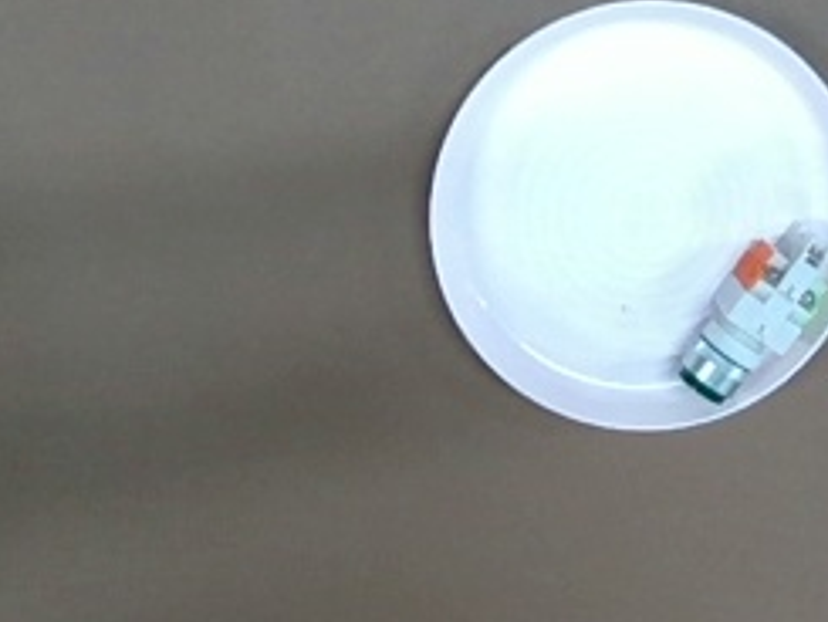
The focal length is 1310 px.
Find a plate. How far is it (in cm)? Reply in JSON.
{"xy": [647, 136], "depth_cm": 56.2}
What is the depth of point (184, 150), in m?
0.567
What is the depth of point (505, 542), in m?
0.600
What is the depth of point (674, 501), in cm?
59.7
